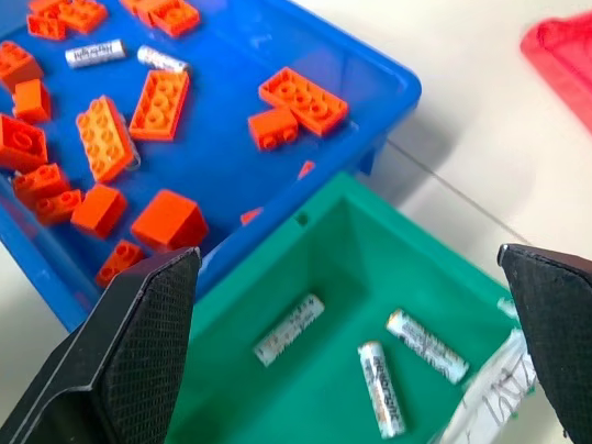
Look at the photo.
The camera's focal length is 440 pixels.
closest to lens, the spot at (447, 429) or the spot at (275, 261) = the spot at (447, 429)
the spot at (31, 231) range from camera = 0.235 meters
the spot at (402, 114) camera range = 0.273 meters
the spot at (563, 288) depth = 0.079 meters
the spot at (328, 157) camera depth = 0.246 meters
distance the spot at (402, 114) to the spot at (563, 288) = 0.210 meters
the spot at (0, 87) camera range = 0.343 meters
